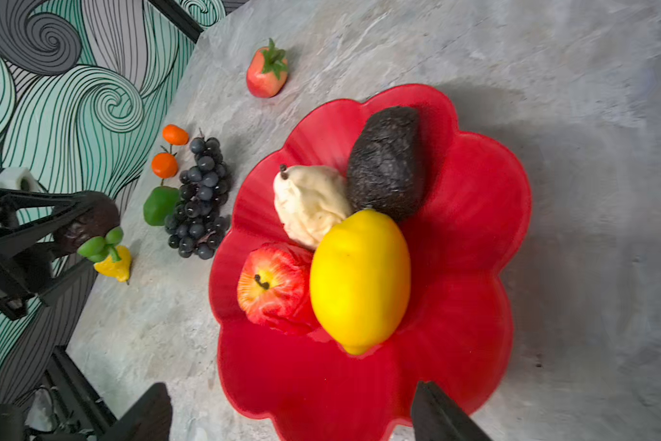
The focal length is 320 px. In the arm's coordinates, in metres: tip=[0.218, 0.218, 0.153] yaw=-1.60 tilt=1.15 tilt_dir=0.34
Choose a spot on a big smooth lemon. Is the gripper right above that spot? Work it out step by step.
Big smooth lemon: pixel (362, 268)
Going straight down, the gripper lands at: (412, 416)
Offset right in the picture ≈ -0.014 m
Offset up in the picture ≈ 0.075 m
Picture right, in the arm's axes = (cos(yaw), sin(yaw)) = (cos(-1.60), sin(-1.60)) = (-0.029, -1.000)
Picture up, in the arm's axes = (-sin(yaw), cos(yaw)) = (1.000, -0.029)
Move = offset right × picture right + offset up × picture up = -0.014 × (-0.029, -1.000) + 0.075 × (1.000, -0.029) = (0.075, 0.012) m
New position = tip + move = (0.218, 0.218) + (0.075, 0.012) = (0.293, 0.230) m
Length of the move = √(0.075² + 0.012²) = 0.076 m
Lined up (within 0.02 m)? 0.076 ≥ 0.02, so no
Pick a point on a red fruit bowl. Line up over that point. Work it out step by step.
Red fruit bowl: pixel (336, 400)
Going straight down, the gripper lands at: (412, 416)
Offset right in the picture ≈ -0.060 m
Offset up in the picture ≈ 0.011 m
Picture right, in the arm's axes = (cos(yaw), sin(yaw)) = (cos(-1.60), sin(-1.60)) = (-0.029, -1.000)
Picture up, in the arm's axes = (-sin(yaw), cos(yaw)) = (1.000, -0.029)
Move = offset right × picture right + offset up × picture up = -0.060 × (-0.029, -1.000) + 0.011 × (1.000, -0.029) = (0.013, 0.060) m
New position = tip + move = (0.218, 0.218) + (0.013, 0.060) = (0.231, 0.278) m
Length of the move = √(0.013² + 0.060²) = 0.061 m
Lined up before the move (within 0.02 m)? 0.061 ≥ 0.02, so no
